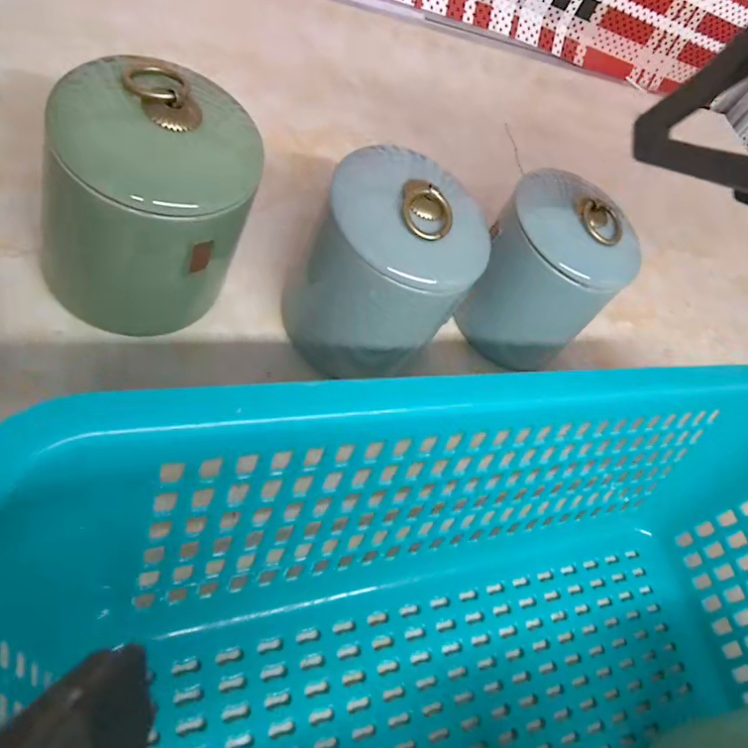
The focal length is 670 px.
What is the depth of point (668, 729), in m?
0.318
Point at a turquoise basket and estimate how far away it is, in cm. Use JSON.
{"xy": [431, 582], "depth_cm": 30.4}
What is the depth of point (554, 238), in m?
0.346
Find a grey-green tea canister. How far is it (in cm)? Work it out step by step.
Position in the image: (154, 145)
Edges: (147, 334), (157, 59)
Size in the image = sqrt((157 - 147)**2 + (334 - 59)**2) = 275 px
True size ~ 11.1 cm
Distance = focal length * true size / size in the image = 670 * 11.1 / 275 = 27.0 cm
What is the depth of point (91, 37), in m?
0.396
